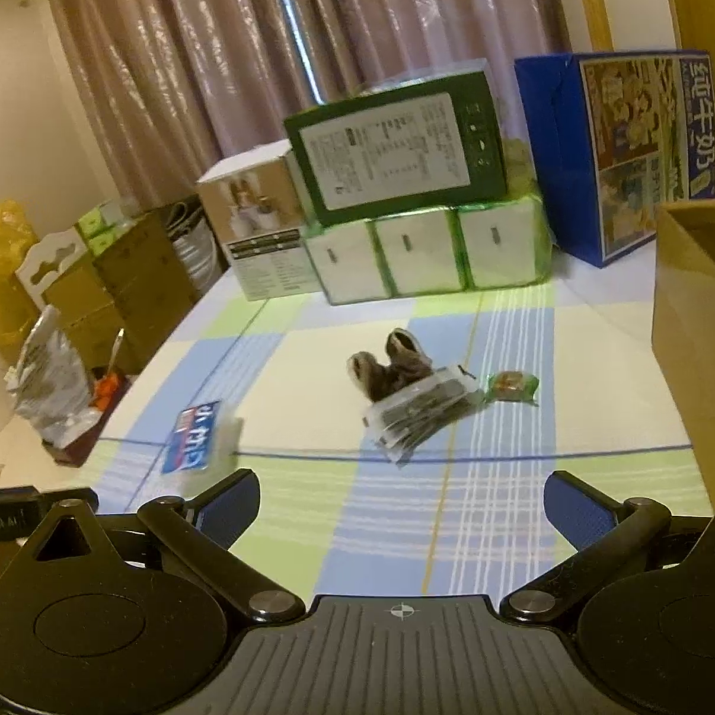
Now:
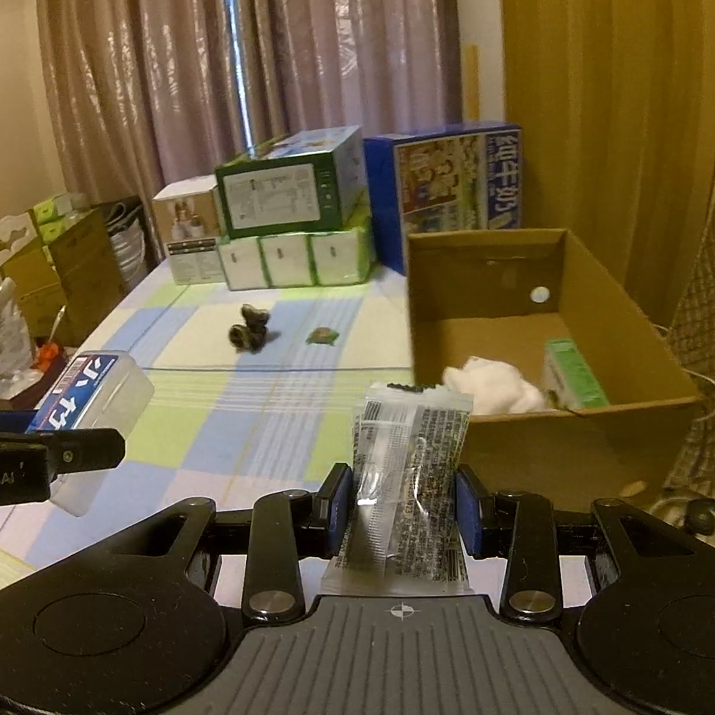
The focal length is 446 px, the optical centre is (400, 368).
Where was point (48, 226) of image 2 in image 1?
[98, 238]
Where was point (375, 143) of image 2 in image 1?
[541, 63]
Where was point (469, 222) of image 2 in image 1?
[671, 184]
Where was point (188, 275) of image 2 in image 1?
[264, 286]
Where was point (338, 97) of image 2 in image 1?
[423, 53]
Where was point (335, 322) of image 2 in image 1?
[523, 356]
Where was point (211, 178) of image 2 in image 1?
[282, 143]
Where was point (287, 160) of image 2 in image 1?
[405, 92]
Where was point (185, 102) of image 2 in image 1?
[240, 80]
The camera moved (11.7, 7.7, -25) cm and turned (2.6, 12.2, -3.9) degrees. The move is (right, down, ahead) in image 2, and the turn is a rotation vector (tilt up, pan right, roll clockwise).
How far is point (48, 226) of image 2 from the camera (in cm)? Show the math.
Match in image 1: (98, 238)
Lens distortion: too large to triangulate
Estimated depth ~ 120.7 cm
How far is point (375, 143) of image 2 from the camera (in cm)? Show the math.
Match in image 1: (541, 63)
Lens distortion: too large to triangulate
Estimated depth ~ 62.3 cm
